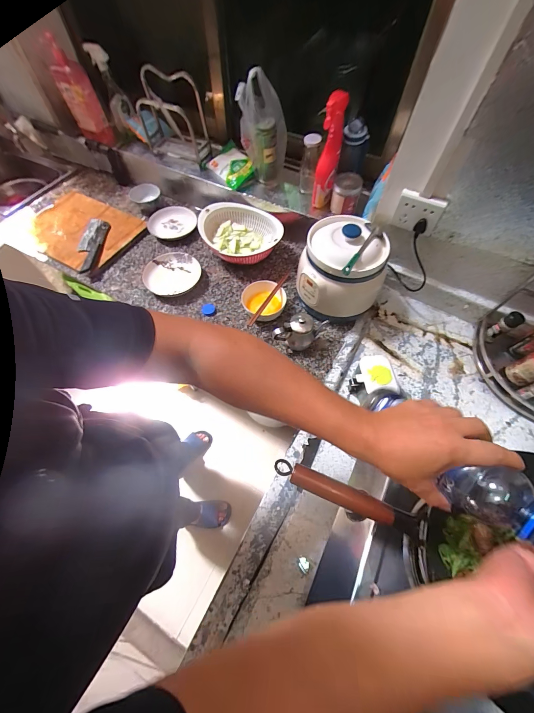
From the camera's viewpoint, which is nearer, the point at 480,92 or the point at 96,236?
the point at 480,92

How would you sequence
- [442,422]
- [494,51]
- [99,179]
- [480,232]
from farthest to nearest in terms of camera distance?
[99,179] → [480,232] → [494,51] → [442,422]

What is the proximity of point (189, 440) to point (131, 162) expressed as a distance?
45.75 inches

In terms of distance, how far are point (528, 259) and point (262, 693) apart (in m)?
0.904

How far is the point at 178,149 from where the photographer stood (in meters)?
0.960

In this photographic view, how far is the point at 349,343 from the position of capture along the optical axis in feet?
2.630

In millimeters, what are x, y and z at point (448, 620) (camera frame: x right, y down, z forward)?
(141, 204, 220)

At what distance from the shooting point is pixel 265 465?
52.58 inches

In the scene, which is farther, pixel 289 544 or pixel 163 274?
pixel 163 274

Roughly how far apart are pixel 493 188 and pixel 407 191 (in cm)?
16.7

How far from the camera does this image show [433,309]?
872 mm

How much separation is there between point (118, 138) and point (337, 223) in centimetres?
94.7

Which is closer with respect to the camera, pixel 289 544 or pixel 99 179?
pixel 289 544

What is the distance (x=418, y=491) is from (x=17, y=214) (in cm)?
144.2

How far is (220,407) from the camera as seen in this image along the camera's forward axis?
1.463 m

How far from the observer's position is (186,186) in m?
1.012

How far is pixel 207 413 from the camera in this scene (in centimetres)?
144.2

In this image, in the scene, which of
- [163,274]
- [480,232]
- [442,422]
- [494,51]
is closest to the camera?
[442,422]

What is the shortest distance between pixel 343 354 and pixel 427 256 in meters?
0.351

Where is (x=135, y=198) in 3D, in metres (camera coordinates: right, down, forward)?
(-0.468, -0.563, 1.014)

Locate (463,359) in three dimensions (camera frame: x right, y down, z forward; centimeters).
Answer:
(55.0, 0.9, 79.6)

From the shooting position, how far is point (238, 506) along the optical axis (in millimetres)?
1249

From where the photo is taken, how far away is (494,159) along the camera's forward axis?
55.8 centimetres
